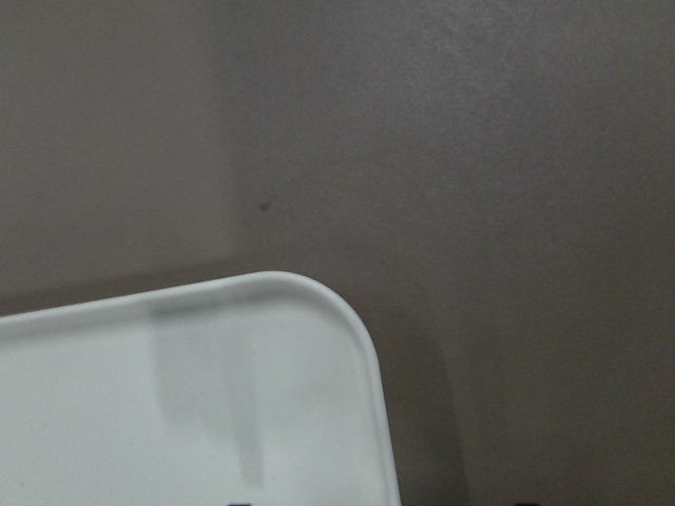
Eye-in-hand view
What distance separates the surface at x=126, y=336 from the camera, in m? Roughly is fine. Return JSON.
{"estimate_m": 0.18}
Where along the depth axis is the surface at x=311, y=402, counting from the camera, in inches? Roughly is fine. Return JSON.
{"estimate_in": 7}
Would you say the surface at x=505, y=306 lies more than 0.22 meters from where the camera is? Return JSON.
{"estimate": false}
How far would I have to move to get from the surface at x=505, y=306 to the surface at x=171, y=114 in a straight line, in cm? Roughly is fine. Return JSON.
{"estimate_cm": 14}
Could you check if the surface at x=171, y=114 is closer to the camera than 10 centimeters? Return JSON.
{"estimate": false}
